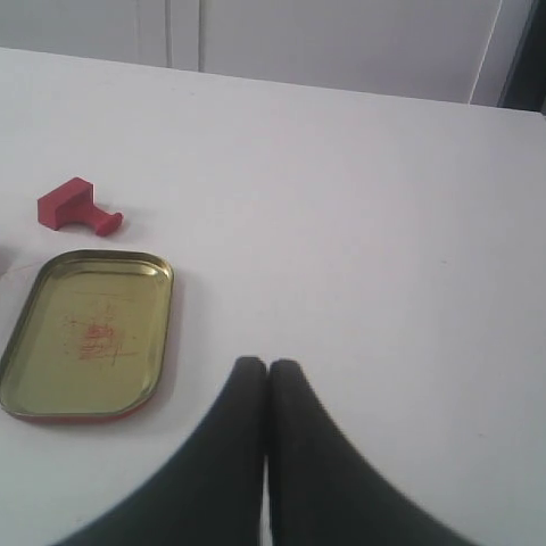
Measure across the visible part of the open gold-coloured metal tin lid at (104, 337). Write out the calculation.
Physical size ≈ 9.2 cm
Edge pixels: (14, 329), (165, 344)
Size in pixels = √((165 − 14)² + (344 − 329)²) = 152 px
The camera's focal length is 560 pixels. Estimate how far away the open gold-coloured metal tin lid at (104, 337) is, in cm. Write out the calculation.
Distance = focal length × physical size / size in pixels = 560 × 9.2 / 152 = 33.9 cm
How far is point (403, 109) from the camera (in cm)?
65.2
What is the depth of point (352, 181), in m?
0.52
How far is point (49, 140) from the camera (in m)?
0.54
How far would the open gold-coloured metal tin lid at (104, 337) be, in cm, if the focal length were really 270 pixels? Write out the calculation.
Distance = focal length × physical size / size in pixels = 270 × 9.2 / 152 = 16.3 cm
